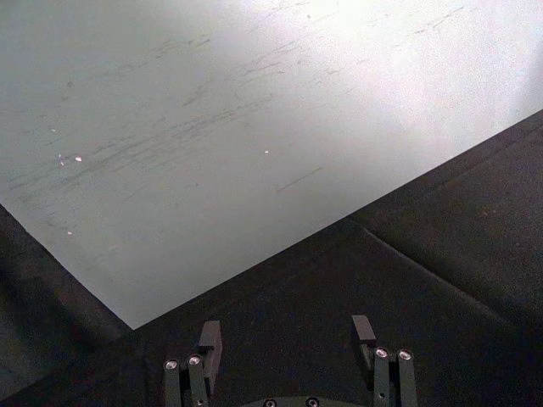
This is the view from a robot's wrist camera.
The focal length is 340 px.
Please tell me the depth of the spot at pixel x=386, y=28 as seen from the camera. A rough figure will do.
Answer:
69 centimeters
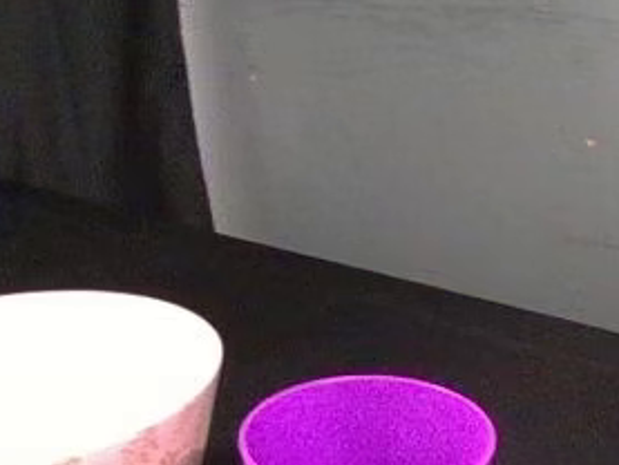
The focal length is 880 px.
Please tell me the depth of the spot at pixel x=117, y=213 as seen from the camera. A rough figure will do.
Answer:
73 centimeters
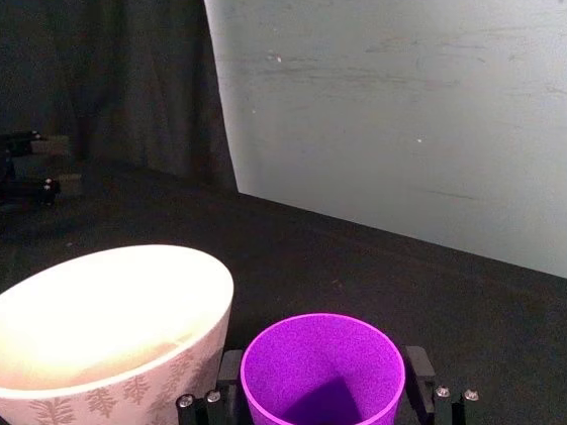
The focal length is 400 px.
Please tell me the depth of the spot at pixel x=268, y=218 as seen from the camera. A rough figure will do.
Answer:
50 centimeters
